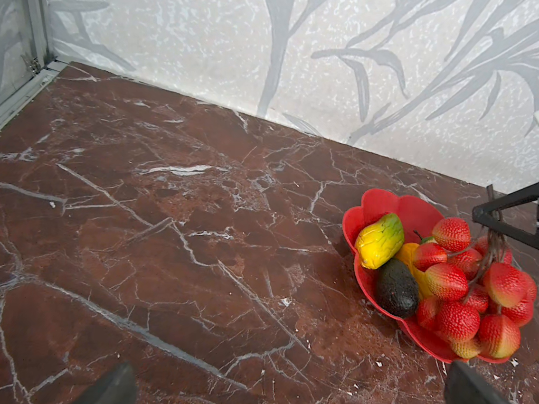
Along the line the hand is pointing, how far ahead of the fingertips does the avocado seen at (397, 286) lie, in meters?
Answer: 0.236 meters.
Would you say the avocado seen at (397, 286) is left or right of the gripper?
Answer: Right.
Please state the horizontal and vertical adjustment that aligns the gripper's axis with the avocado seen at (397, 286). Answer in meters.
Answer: Right 0.133 meters; down 0.173 meters.
